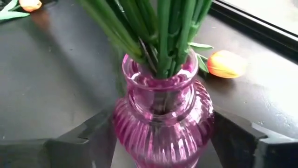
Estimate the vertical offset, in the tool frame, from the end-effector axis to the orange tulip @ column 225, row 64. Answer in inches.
Up: 0.5 inches.
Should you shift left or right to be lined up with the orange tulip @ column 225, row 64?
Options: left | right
right
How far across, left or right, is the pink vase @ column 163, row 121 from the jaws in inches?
Left: 0.2 inches.
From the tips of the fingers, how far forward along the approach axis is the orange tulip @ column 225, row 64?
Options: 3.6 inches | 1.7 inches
3.6 inches
